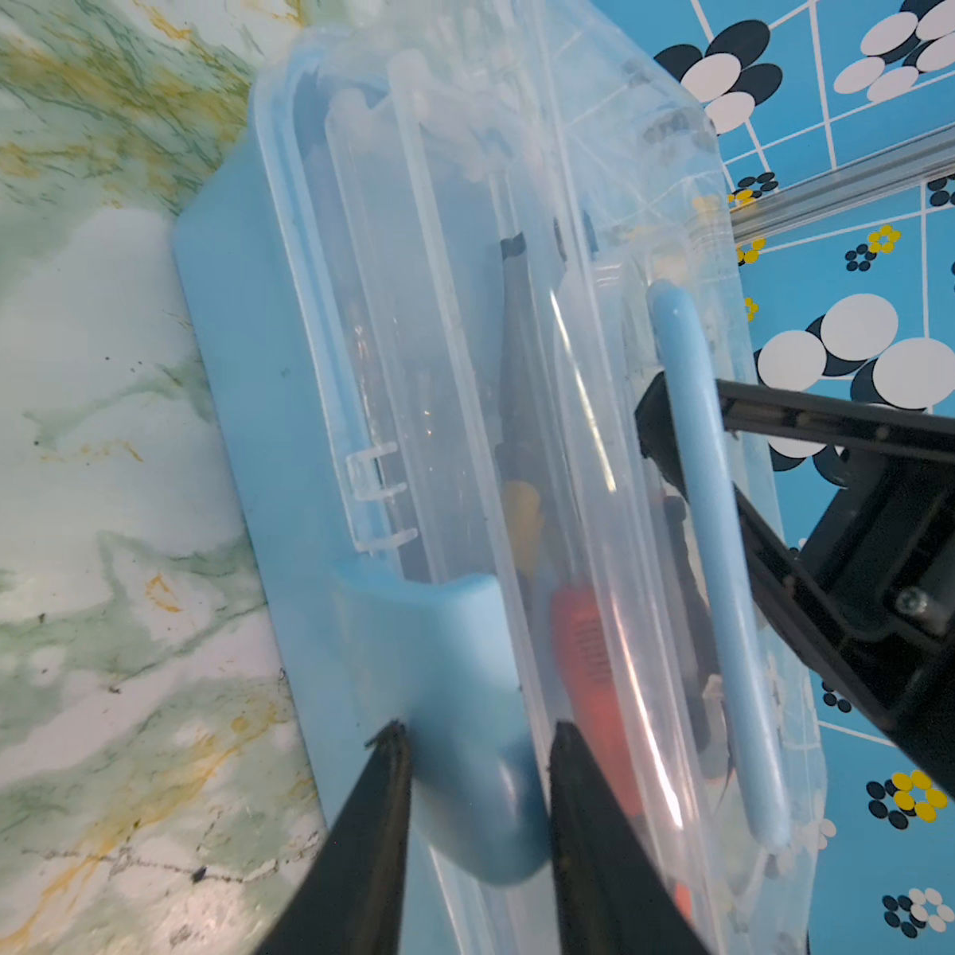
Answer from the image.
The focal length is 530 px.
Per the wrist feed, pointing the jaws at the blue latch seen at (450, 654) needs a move up.
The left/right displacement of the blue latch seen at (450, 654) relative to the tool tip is 0.3 centimetres left.
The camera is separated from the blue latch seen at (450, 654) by 8.2 centimetres.
